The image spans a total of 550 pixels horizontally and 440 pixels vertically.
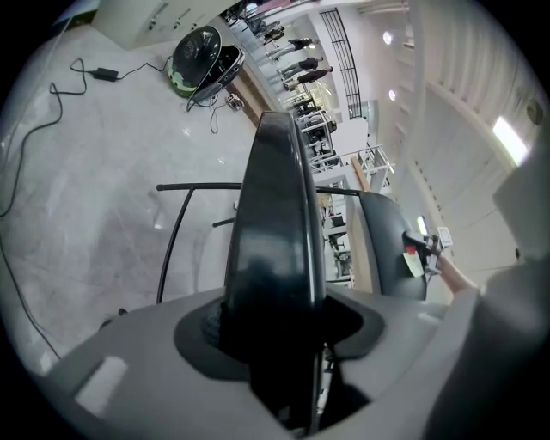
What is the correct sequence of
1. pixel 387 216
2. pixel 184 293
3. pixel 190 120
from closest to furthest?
pixel 387 216
pixel 184 293
pixel 190 120

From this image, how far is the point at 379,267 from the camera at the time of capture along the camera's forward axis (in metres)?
0.292

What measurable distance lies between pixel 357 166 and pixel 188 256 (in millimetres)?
859

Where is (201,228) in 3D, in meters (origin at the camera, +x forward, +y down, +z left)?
(0.593, 0.044, 0.383)

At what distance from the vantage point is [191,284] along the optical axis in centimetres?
48.1

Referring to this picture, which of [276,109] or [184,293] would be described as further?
[276,109]

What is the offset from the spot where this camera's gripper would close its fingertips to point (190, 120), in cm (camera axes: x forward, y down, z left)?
(46.2, -64.2, 53.0)

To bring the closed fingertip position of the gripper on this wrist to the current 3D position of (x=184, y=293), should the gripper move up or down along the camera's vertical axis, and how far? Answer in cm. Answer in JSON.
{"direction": "down", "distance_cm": 26.7}

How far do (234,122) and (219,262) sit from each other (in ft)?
3.776

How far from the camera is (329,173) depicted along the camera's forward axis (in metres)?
0.579

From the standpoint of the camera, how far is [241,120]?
1.084 m

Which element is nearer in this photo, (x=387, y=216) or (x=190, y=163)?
(x=387, y=216)

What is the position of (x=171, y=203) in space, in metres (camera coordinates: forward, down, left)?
(0.469, -0.070, 0.464)

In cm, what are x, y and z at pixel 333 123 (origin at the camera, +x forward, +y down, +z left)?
(362.9, -328.2, -186.9)

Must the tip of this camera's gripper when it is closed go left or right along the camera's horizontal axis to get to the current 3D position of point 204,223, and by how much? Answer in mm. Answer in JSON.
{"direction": "left", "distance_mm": 385}

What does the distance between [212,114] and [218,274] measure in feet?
3.568

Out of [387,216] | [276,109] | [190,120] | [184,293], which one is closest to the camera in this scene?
[387,216]

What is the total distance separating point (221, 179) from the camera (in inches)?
30.40

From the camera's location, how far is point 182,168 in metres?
0.533

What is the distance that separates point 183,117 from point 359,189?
3.269 ft

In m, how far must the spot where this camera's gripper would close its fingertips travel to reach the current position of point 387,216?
0.400

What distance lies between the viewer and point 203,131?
66.2 cm

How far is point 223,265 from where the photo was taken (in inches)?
26.30

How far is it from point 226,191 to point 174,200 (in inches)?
13.81

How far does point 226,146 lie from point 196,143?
0.275 m

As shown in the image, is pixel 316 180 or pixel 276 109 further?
pixel 276 109

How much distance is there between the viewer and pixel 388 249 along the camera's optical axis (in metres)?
0.292
